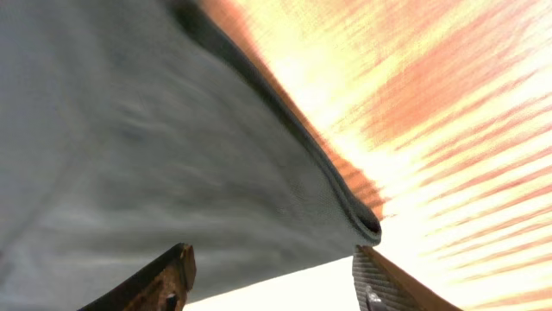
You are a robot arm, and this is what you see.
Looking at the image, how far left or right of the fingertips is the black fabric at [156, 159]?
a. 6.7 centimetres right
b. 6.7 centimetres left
b.
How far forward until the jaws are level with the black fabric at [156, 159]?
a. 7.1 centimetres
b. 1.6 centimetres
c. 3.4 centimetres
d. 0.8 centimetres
a.
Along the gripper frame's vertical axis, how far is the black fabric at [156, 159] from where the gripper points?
0.3 centimetres up.
